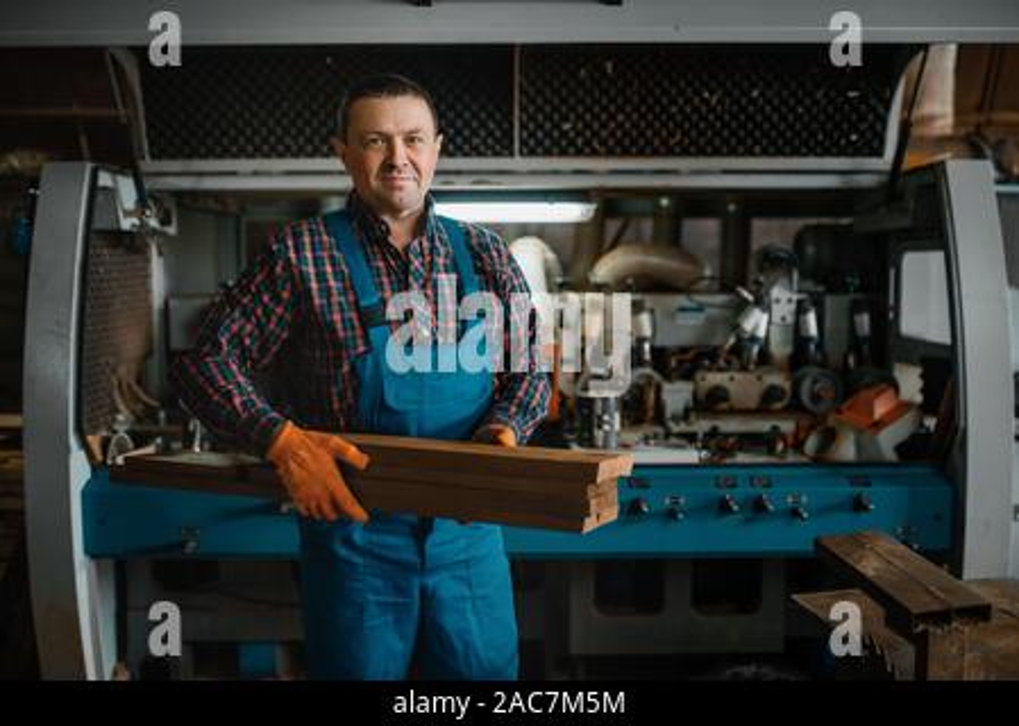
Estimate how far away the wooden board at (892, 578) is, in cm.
122.4
